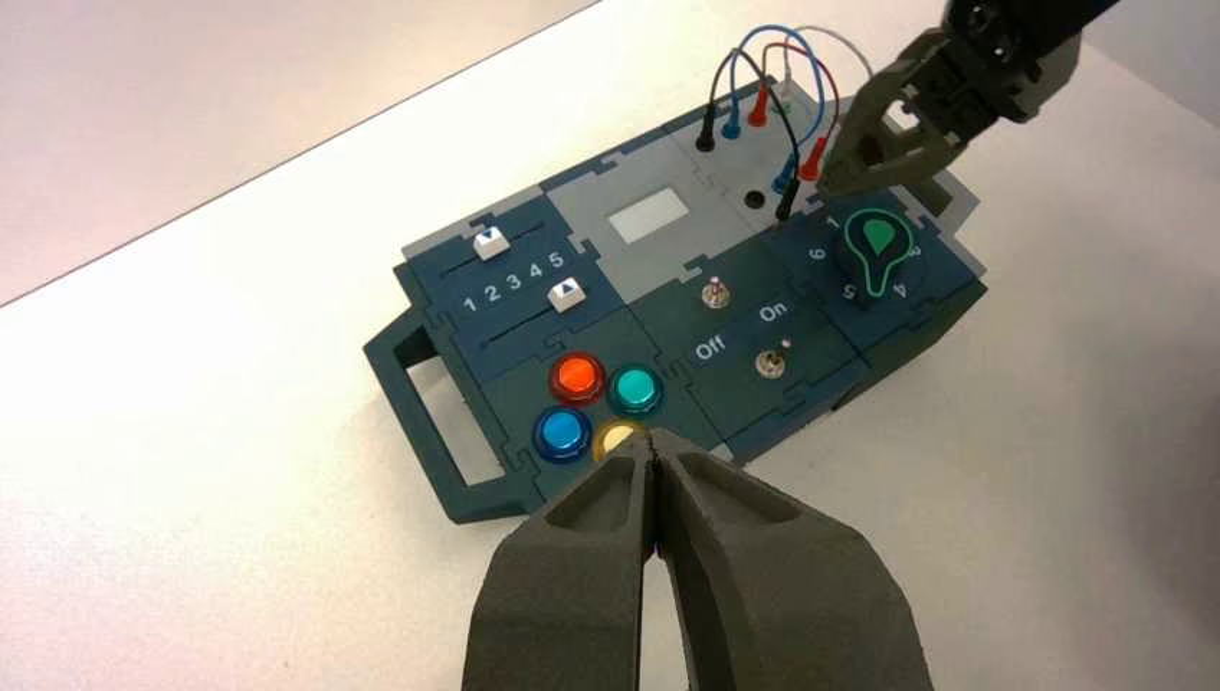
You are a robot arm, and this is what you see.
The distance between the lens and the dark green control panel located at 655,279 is 38.2 cm.
